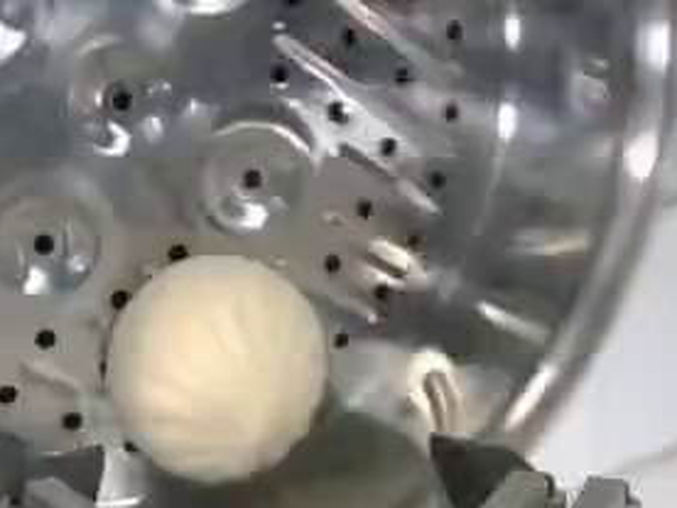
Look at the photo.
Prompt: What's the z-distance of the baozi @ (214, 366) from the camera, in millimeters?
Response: about 239 mm

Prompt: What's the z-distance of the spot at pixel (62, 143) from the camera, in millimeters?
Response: about 238 mm

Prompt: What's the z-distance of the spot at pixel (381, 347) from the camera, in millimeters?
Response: about 293 mm

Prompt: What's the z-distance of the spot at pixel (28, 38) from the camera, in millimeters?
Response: about 226 mm

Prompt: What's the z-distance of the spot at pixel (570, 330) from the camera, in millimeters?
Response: about 250 mm

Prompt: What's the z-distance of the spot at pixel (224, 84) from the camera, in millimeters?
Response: about 254 mm

